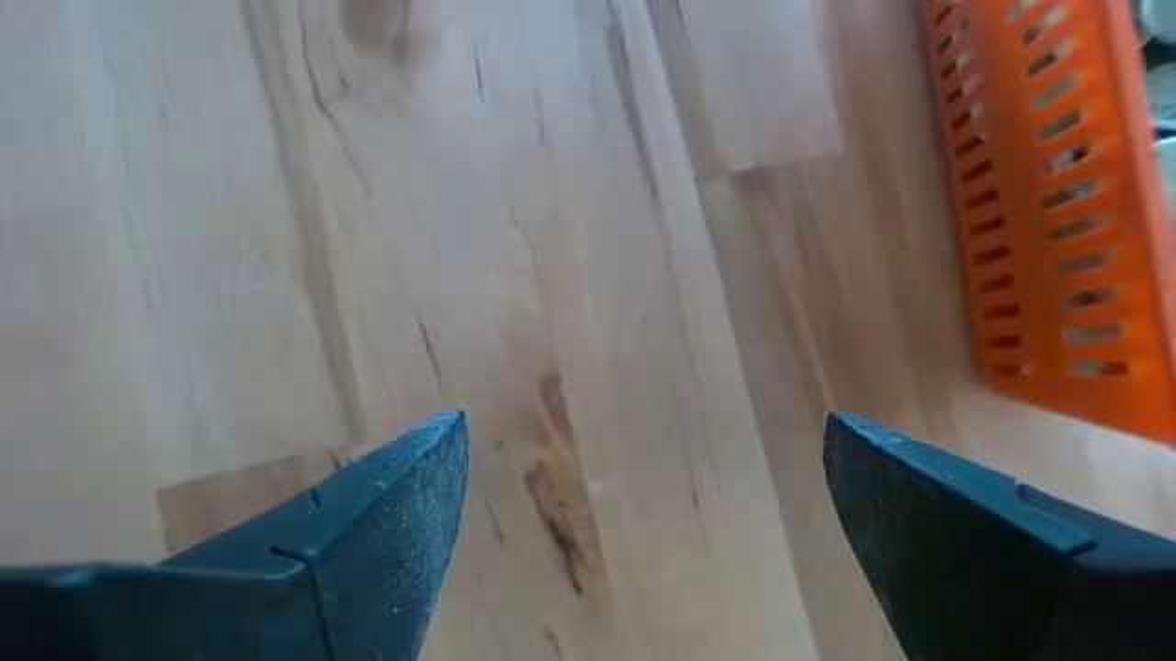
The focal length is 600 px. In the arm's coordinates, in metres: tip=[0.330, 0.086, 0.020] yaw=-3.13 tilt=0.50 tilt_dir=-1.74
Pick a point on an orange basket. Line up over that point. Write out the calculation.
Orange basket: at (1035, 57)
Spot straight below the gripper: (627, 430)
Gap right in the image ≈ 0.080 m
Gap up in the image ≈ 0.077 m
Image right, in the arm's axes = (cos(yaw), sin(yaw)) = (cos(-3.13), sin(-3.13)) = (-1.000, -0.012)
Image up, in the arm's axes = (-sin(yaw), cos(yaw)) = (0.012, -1.000)
Move = gap right × image right + gap up × image up = 0.080 × (-1.000, -0.012) + 0.077 × (0.012, -1.000) = (-0.079, -0.078) m
New position = tip + move = (0.330, 0.086) + (-0.079, -0.078) = (0.251, 0.008) m
Length of the move = √((-0.079)² + (-0.078)²) = 0.111 m
Lined up before the move (within 0.02 m)? 0.111 ≥ 0.02, so no
